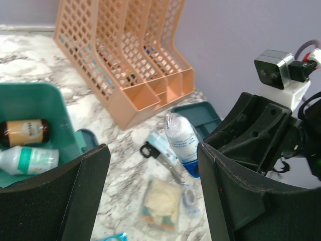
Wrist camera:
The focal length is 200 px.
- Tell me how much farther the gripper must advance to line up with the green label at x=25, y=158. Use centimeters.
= 7.2
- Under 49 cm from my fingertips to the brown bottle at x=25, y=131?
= Yes
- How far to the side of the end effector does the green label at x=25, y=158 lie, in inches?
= left 8.1
